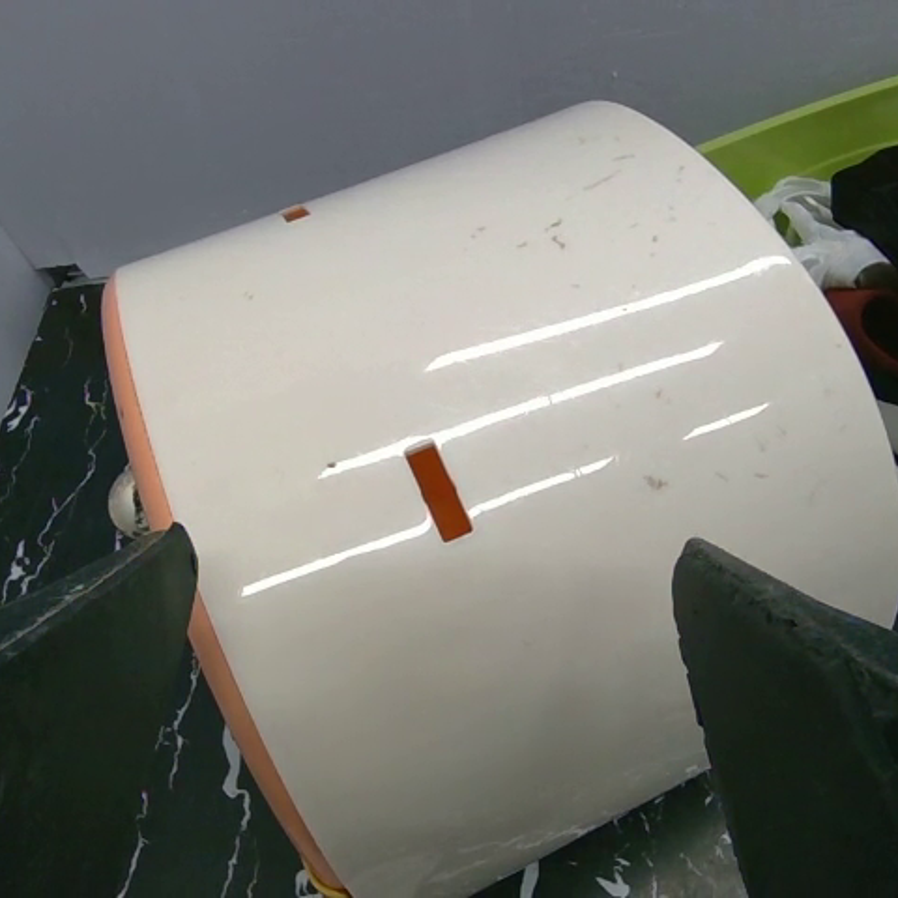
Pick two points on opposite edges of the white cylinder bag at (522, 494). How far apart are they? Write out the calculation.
True size ≈ 19.6 cm
Endpoints: (407, 168), (633, 805)
Size in the image = sqrt((633 - 407)^2 + (805 - 168)^2) = 676 px
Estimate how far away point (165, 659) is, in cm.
13.4
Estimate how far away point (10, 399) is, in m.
0.57
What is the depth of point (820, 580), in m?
0.20
